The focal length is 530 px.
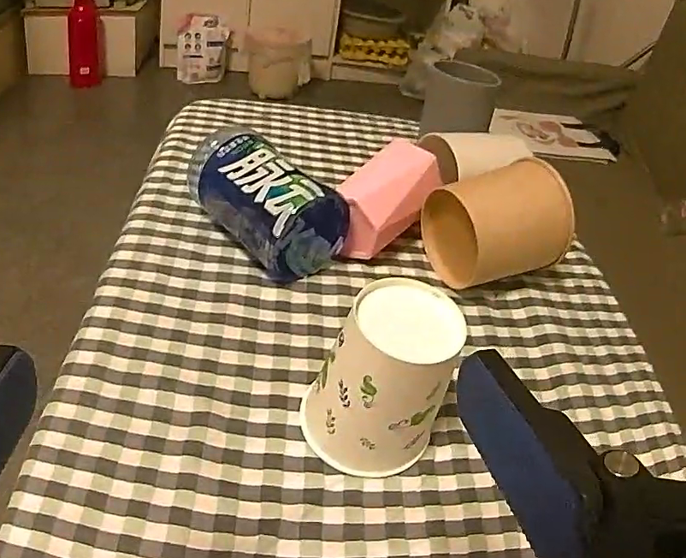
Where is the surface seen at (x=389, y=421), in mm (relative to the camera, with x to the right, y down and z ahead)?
(22, 64, 231)

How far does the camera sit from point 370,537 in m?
0.227

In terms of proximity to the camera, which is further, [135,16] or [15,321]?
[135,16]

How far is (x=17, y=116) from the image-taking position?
4.715 feet

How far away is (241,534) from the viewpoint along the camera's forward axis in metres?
0.216

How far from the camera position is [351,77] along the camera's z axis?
2077 millimetres

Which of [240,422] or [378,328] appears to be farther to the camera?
[240,422]

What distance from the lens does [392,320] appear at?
23.1cm

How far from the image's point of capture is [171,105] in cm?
167.3

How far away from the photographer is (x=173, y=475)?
0.230 meters

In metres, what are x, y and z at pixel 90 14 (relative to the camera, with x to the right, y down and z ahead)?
(-0.874, -0.930, 1.534)

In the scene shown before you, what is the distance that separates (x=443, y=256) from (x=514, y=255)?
6.2 cm

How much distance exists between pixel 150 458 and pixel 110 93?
5.835 ft

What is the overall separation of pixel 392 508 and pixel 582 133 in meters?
1.233

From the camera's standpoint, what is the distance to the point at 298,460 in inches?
9.96

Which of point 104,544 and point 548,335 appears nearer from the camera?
point 104,544

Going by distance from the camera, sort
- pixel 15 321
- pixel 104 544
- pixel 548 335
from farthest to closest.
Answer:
1. pixel 15 321
2. pixel 548 335
3. pixel 104 544

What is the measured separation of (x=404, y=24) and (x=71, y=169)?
1528 millimetres

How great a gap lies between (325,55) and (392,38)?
1.063 ft

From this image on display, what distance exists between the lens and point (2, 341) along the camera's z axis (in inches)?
32.09

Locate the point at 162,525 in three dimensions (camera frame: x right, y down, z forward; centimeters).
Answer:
(-7.5, 11.4, 20.9)

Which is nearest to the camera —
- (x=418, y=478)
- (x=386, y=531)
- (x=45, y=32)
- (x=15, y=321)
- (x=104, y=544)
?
(x=104, y=544)

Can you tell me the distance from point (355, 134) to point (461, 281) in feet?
0.791
